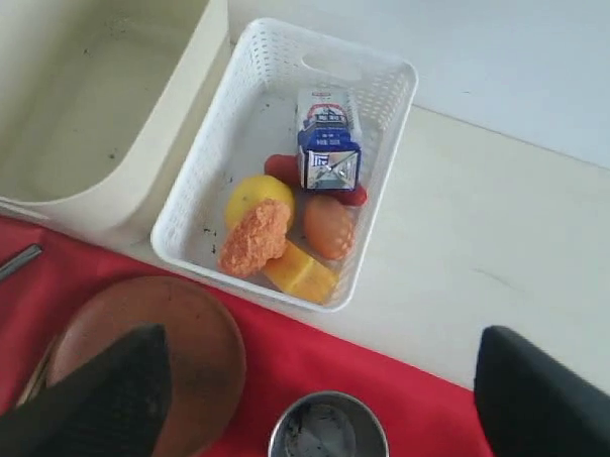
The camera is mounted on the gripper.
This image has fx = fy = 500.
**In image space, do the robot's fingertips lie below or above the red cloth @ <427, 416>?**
above

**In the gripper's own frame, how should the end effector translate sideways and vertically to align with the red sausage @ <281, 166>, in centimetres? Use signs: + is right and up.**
-3.2, -3.2

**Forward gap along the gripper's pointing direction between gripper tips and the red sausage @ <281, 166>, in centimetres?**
31.7

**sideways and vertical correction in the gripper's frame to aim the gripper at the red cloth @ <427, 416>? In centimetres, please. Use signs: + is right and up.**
+8.2, -20.0

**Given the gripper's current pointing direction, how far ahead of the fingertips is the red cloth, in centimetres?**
20.6

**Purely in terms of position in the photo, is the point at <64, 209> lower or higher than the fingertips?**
higher

